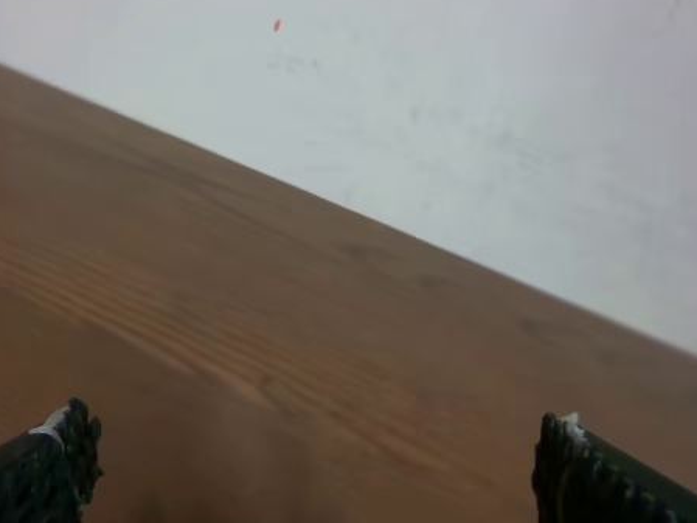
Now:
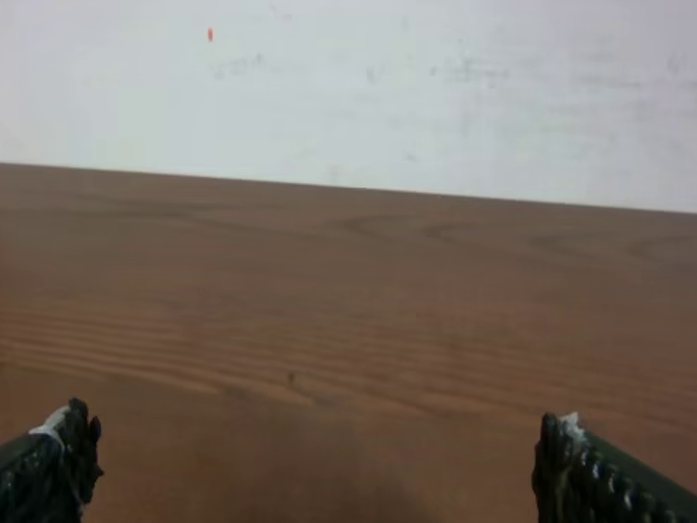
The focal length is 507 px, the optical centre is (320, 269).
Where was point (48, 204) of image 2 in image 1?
[64, 132]
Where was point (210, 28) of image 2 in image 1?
[278, 20]
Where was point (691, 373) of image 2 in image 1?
hidden
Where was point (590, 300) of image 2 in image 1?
[555, 392]
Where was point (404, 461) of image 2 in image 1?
[353, 495]
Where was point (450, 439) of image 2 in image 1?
[401, 487]
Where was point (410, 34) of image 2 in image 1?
[463, 93]
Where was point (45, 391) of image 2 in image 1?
[18, 319]
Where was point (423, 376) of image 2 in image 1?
[388, 417]
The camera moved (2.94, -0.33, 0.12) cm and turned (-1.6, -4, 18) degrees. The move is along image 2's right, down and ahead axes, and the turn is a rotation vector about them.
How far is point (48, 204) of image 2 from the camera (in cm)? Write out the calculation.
Same point in image 1: (64, 132)
Lens distortion: small
With the camera's turn undone = (64, 132) rotated by (1.6, 4, -18) degrees = (75, 200)
Disparity in x = 75 - 48 = 27 px
Pixels from centre = 75 - 320 = -245 px
Depth = (focal length × move right - pixels from centre × move ahead) / disparity = (507 × 2.94 - (-245) × 0.12) / 27 = (1490.58 - (-29.4)) / 27 = 1519.98 / 27 = 56.3 cm
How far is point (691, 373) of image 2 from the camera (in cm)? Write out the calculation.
Same point in image 1: hidden, so can't triangulate
Depth by eye ≈ 35.5 cm
